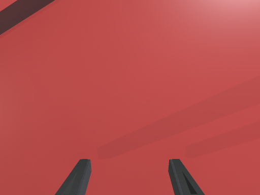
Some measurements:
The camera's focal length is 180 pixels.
point (99, 47) depth	3.3 inches
Euclidean distance point (229, 187) to point (197, 65)	3.4 inches
point (57, 157) behind point (197, 65) (depth)	0.8 inches
point (229, 187) observed depth	4.6 inches
point (25, 121) camera range	3.8 inches
point-to-point distance point (197, 169)–point (99, 47)	3.7 inches
point (197, 169) z-depth	4.4 inches
point (232, 115) depth	3.8 inches
